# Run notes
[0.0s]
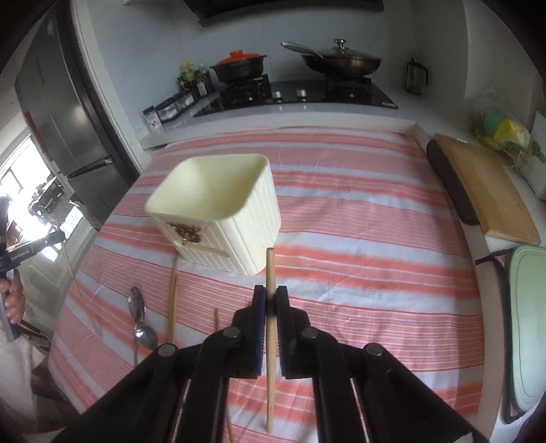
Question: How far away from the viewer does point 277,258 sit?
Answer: Roughly 0.311 m.

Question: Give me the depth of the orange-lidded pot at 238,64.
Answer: 0.600 m.

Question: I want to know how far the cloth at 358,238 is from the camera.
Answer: The depth is 0.303 m.

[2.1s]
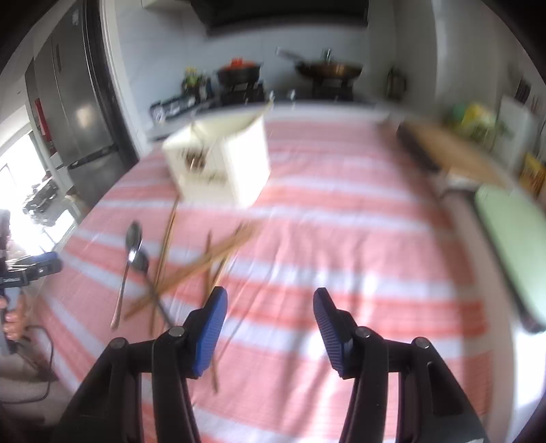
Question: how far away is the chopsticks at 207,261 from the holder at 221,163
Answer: Around 0.141 m.

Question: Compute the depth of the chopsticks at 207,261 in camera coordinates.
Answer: Maybe 0.282 m.

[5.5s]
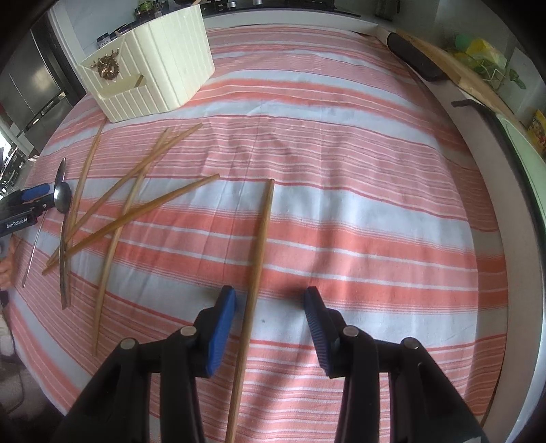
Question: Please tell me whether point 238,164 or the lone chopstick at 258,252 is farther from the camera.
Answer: The more distant is point 238,164.

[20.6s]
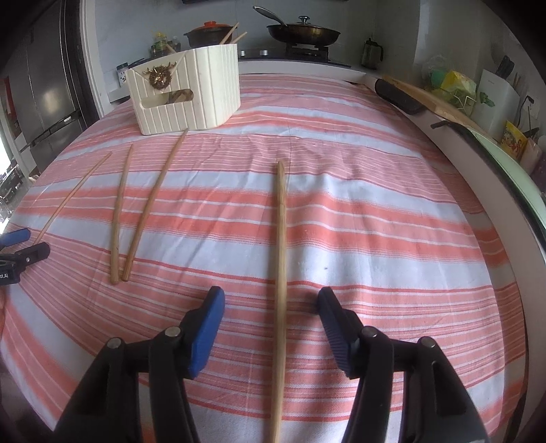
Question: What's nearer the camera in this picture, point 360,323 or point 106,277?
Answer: That's point 360,323.

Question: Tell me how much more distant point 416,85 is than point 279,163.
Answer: The gap is 0.306 m.

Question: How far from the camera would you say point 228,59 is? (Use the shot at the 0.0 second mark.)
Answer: I'd say 0.600 m.

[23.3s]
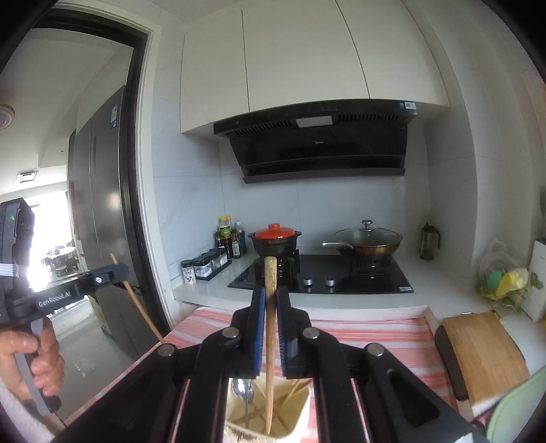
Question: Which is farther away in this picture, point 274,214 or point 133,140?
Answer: Point 274,214 is the farther one.

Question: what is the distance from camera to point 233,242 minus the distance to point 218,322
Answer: Depth difference is 0.538 m.

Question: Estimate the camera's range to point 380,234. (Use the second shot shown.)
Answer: Looks like 0.273 m.

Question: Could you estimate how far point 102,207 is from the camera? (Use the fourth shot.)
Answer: Depth: 0.174 m.

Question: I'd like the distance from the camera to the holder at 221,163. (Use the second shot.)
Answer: That's 0.283 m.

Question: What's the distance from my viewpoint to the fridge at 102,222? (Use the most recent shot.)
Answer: Estimated at 0.910 m.

